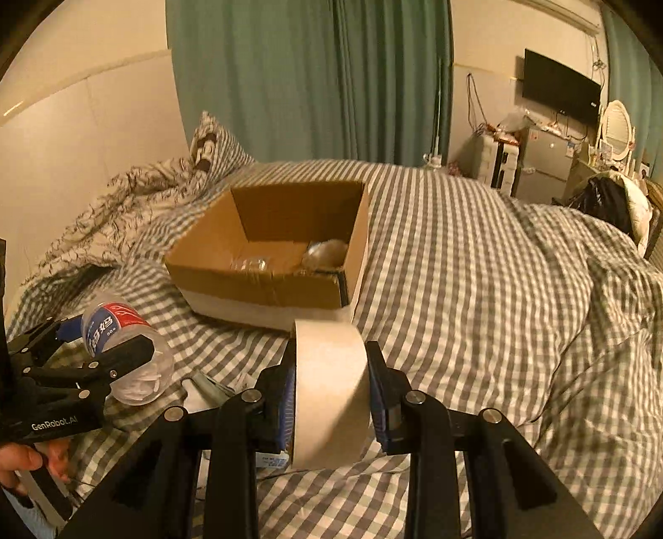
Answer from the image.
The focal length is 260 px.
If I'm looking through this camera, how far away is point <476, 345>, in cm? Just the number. 25.9
